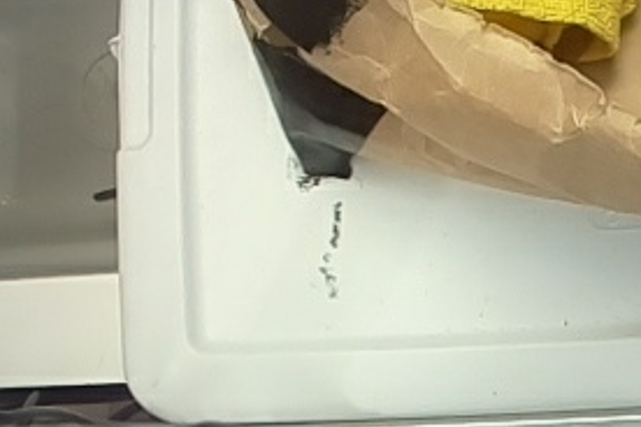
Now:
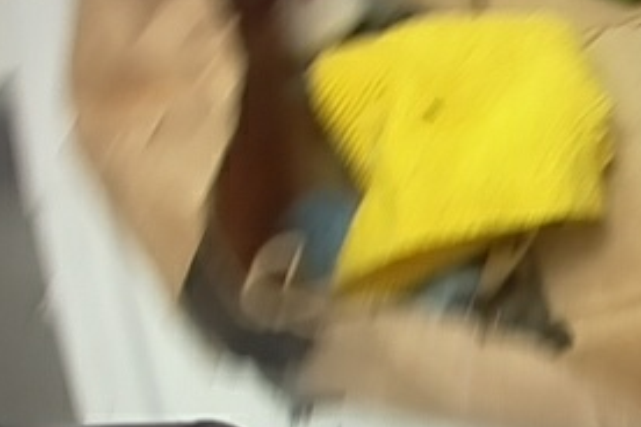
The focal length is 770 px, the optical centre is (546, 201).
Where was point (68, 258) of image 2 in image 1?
[138, 7]
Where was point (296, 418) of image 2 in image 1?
[305, 182]
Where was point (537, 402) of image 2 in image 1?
[516, 95]
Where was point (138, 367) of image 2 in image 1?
[177, 112]
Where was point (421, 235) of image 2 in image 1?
[451, 3]
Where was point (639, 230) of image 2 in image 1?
out of view
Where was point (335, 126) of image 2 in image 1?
out of view
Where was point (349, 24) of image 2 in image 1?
out of view
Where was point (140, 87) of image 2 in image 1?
out of view
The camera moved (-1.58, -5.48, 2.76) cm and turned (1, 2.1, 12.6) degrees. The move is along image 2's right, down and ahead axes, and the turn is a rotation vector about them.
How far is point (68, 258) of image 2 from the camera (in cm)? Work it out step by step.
Match in image 1: (138, 7)
Lens distortion: too large to triangulate
Depth by eye ≈ 27.0 cm
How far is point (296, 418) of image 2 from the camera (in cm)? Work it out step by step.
Match in image 1: (305, 182)
Lens distortion: small
Corrected for the turn = (305, 182) rotated by (-1, -2.1, -12.6) degrees = (277, 252)
Shift in y = 252 - 418 = -166 px
Pixels from centre = 252 - 201 = 51 px
Depth = (focal length * move down - pixels from centre * move ahead) / shift = (770 * (-5.48) - 51 * 2.76) / (-166) = (-4219.6 - 140.76) / (-166) = -4360.36 / (-166) = 26.3 cm
